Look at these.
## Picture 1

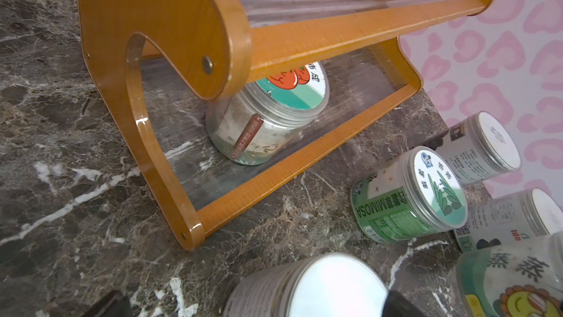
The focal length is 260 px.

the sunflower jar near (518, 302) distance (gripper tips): 24.2 centimeters.
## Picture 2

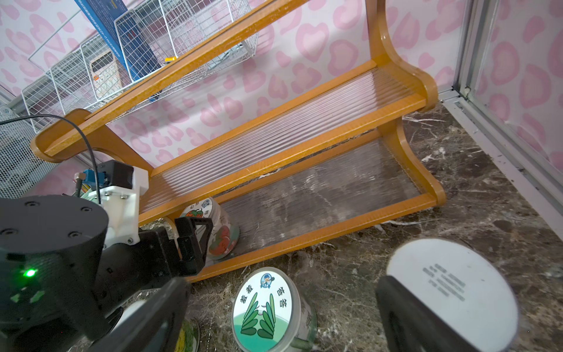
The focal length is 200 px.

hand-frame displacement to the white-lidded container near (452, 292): 14.1 centimeters right / 6.4 centimeters down / 4.4 centimeters forward.
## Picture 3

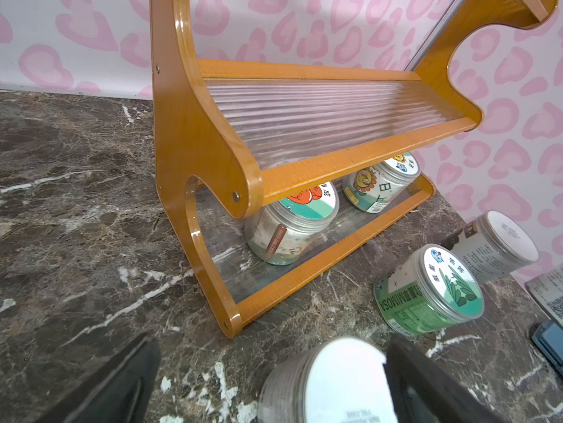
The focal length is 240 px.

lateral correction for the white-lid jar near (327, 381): Right.
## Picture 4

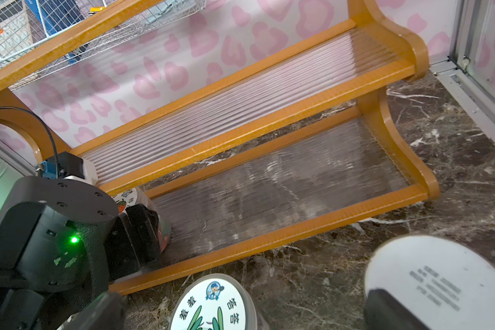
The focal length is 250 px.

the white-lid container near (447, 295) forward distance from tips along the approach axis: 5.1 centimeters.
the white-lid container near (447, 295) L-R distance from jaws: 13.7 centimeters right.
